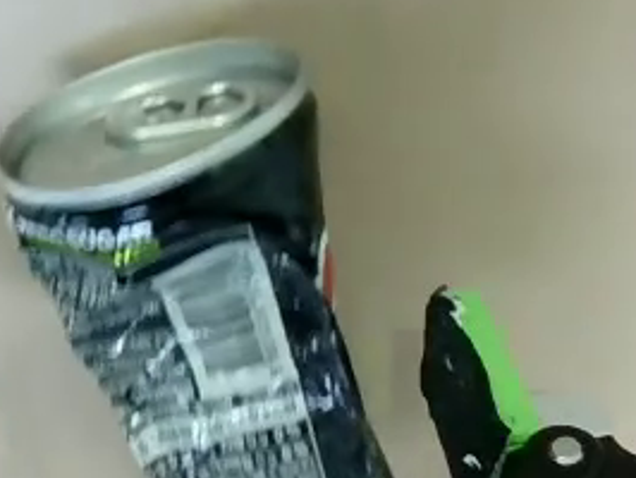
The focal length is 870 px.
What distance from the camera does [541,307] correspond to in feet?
0.641

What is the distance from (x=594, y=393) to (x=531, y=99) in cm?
8.3

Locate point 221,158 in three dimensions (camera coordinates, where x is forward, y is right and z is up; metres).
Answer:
(0.126, -0.014, 0.012)

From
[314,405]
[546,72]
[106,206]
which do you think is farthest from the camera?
[546,72]

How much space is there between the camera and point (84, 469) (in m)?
0.210

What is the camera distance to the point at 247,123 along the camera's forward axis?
12.9 cm

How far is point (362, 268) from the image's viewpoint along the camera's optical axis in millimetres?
185

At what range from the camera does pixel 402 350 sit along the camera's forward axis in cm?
19.7

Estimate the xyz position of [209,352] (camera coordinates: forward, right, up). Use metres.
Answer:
(0.137, -0.017, -0.018)

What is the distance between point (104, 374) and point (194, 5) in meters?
0.067

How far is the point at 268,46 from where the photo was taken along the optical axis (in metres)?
0.139

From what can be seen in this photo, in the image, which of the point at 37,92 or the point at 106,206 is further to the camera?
the point at 37,92

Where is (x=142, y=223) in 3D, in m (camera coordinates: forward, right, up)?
(0.126, -0.026, 0.002)

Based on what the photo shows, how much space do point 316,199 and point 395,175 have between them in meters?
0.039

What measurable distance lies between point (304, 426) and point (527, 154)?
72mm

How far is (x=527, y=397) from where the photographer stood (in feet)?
0.388

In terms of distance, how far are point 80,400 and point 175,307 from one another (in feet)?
0.255

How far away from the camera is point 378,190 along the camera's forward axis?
176mm

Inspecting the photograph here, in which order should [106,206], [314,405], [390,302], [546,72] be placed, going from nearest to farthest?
1. [106,206]
2. [314,405]
3. [546,72]
4. [390,302]

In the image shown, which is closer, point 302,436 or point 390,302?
point 302,436

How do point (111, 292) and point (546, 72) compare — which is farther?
point (546, 72)

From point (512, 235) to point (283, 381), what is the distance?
0.223ft

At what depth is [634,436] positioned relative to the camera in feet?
0.731
